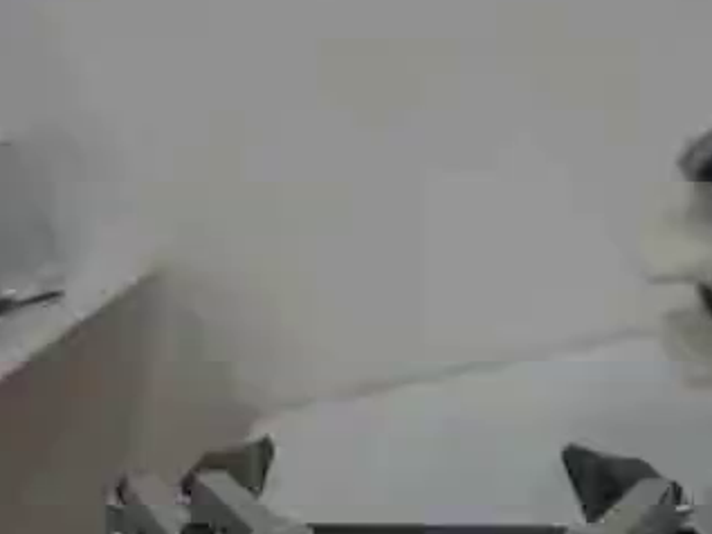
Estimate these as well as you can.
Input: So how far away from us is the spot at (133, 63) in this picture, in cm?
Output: 76 cm.
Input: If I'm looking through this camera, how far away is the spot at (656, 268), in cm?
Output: 35 cm.
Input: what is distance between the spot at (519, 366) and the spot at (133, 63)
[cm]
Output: 50 cm.
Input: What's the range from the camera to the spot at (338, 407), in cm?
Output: 81 cm.
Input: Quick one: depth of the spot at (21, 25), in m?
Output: 0.77 m.
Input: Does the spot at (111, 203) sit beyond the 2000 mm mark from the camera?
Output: No.
